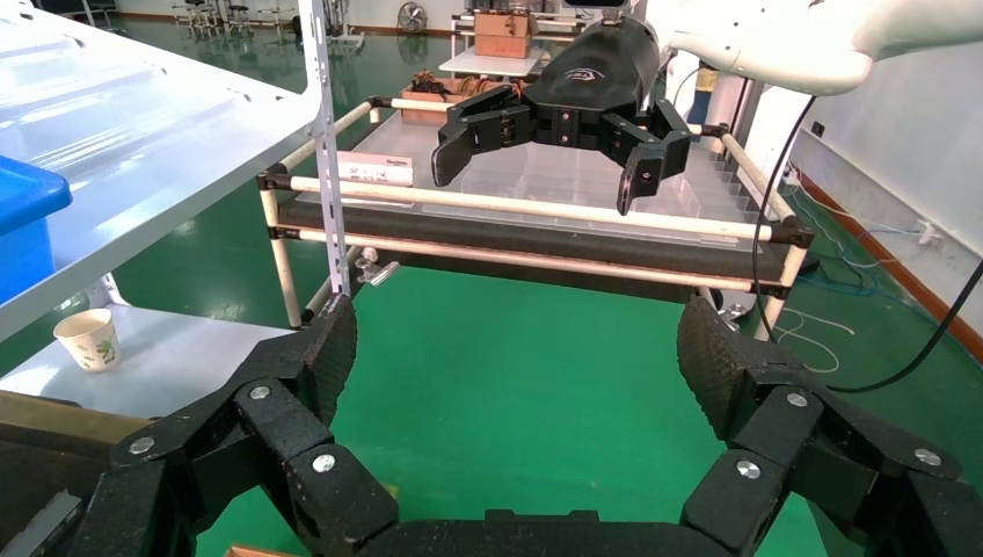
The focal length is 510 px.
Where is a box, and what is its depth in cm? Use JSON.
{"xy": [503, 31], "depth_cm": 297.1}
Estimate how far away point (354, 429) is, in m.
0.57
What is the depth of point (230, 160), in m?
0.50
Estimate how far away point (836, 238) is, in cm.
286.9
